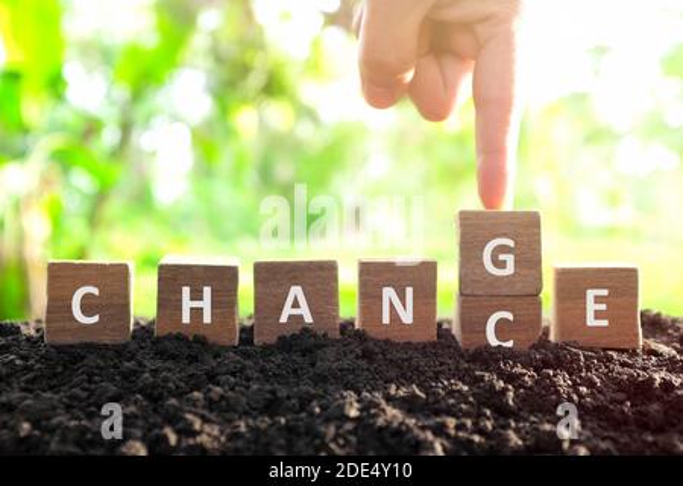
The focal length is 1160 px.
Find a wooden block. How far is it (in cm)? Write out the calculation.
Position in the image: (597, 307)
Edge pixels: (554, 292), (639, 322)
Size in pixels = √((639 − 554)² + (322 − 292)²) = 90 px
Physical size ≈ 3.2 cm
Depth = focal length × physical size / size in pixels = 1160 × 3.2 / 90 = 41.2 cm
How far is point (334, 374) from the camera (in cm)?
36.7
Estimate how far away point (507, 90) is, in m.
0.420
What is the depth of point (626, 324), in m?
0.413
